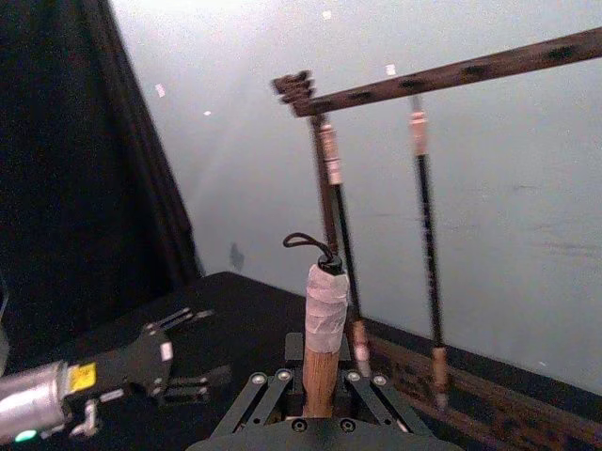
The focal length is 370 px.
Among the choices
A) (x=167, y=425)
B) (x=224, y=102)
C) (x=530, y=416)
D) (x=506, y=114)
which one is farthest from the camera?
(x=224, y=102)

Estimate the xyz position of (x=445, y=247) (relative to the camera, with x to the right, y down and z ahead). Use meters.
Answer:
(0.180, 0.027, 0.454)

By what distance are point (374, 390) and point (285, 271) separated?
2.006 ft

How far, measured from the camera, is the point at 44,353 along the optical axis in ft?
2.463

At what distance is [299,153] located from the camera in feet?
1.918

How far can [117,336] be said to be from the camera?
2.421 ft

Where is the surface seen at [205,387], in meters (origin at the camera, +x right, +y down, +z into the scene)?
(-0.088, 0.153, 0.348)

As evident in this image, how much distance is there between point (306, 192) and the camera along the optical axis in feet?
1.991

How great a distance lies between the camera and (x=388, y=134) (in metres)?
0.458

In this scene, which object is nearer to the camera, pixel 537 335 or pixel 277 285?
pixel 537 335

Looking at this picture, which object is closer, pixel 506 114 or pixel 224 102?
pixel 506 114

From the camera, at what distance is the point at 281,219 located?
683 mm

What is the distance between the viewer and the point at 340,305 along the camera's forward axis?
11.7 cm

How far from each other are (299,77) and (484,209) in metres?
0.245

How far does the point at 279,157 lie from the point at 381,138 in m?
0.208

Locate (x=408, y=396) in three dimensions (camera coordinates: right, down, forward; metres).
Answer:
(0.103, 0.160, 0.344)

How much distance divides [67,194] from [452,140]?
825 millimetres

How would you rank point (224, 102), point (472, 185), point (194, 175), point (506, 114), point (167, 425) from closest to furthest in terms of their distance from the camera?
point (506, 114) → point (472, 185) → point (167, 425) → point (224, 102) → point (194, 175)

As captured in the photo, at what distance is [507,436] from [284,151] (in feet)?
1.544

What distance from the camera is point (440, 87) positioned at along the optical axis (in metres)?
0.237

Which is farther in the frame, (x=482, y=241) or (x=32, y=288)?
(x=32, y=288)

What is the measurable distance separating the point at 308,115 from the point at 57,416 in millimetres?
354

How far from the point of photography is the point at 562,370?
402 mm
